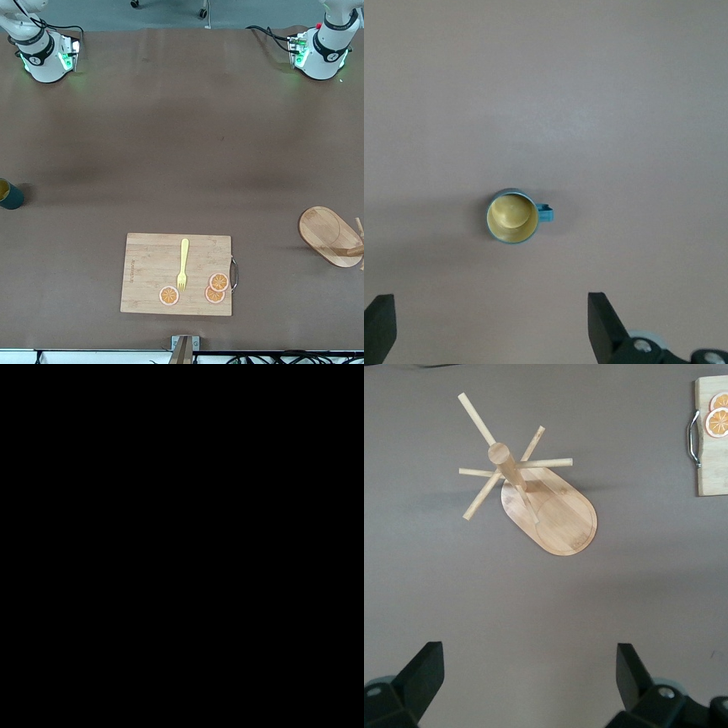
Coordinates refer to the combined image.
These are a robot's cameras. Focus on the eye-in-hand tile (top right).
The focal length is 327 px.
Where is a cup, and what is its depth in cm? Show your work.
Position in the image: (514, 216)
Opposite edges: (504, 243), (528, 197)
Span in the image = sqrt((528 - 504)**2 + (243 - 197)**2) = 52 px
True span ~ 9.2 cm
Depth = focal length * true span / span in the image = 327 * 9.2 / 52 = 57.9 cm
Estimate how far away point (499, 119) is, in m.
0.58
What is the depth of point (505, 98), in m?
0.58
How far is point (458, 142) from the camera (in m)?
0.58
